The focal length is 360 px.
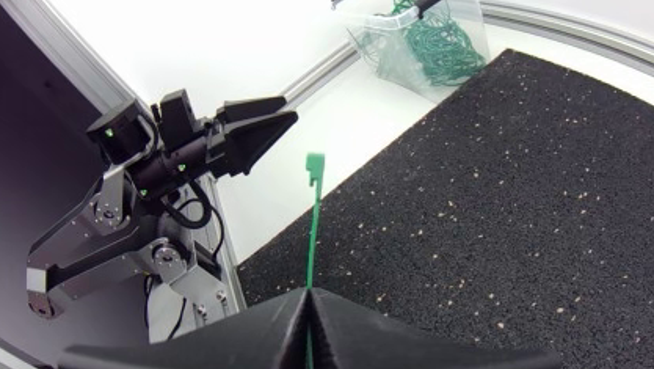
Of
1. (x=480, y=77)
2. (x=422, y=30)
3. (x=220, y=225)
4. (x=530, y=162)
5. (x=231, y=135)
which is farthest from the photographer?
(x=220, y=225)

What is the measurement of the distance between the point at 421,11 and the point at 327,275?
0.366m

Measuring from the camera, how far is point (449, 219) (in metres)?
0.394

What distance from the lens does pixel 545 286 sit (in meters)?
0.282

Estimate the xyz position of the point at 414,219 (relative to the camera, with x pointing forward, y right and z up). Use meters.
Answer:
(0.422, 0.106, -0.041)

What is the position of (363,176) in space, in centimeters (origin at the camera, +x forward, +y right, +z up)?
(51.9, 5.3, 1.2)

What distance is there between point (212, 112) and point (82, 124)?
2337mm

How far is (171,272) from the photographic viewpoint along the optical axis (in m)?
0.427

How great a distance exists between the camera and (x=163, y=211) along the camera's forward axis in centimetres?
41.3

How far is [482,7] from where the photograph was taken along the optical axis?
63.6 centimetres

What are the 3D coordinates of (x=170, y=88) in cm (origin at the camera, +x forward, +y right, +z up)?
(73.1, -35.1, 22.0)

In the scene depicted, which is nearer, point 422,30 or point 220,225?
point 422,30

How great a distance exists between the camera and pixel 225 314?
0.450m

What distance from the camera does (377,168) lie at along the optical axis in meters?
0.516

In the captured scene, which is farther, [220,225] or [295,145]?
[295,145]

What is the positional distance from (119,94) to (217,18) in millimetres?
269

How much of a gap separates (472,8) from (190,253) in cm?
56.0

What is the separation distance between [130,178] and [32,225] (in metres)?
1.634

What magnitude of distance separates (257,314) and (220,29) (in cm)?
77.3

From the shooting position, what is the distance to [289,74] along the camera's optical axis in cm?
82.7

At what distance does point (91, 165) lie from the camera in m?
2.290

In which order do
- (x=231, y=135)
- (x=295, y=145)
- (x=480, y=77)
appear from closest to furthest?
1. (x=231, y=135)
2. (x=480, y=77)
3. (x=295, y=145)

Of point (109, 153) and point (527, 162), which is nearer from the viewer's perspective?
point (109, 153)
